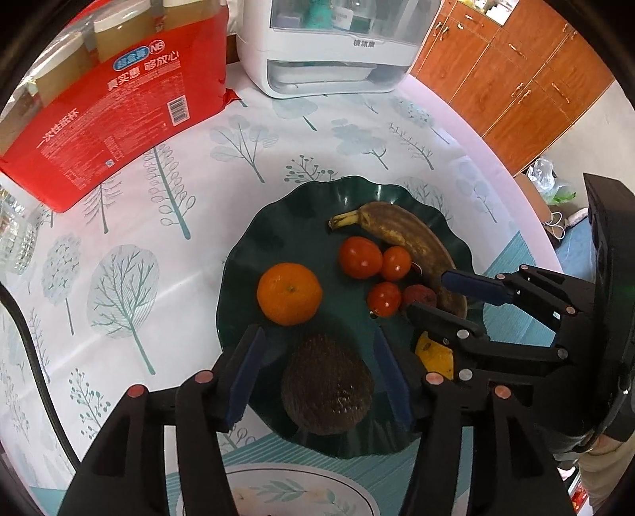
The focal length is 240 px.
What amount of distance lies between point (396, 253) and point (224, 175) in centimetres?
18.4

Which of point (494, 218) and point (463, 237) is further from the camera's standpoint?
point (494, 218)

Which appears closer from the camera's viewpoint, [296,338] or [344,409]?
[344,409]

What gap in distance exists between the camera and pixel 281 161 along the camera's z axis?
9.51 inches

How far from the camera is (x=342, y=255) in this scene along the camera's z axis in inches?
7.64

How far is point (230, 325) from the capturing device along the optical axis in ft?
0.538

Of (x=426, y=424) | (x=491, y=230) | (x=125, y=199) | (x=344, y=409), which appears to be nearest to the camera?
(x=426, y=424)

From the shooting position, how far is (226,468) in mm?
145

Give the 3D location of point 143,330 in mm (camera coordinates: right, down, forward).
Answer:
(-150, 53, 169)

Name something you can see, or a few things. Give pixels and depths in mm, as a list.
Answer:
- avocado (328, 387): 130 mm

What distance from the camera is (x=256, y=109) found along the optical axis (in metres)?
0.264

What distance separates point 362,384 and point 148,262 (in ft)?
0.673

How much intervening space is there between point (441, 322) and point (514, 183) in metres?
0.409

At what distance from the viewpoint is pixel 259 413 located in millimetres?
147

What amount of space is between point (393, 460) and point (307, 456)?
0.274ft

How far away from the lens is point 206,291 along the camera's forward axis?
19.1 cm

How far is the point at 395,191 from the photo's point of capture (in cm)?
22.1

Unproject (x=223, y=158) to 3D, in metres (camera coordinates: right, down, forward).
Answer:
(-0.100, -0.119, 0.232)
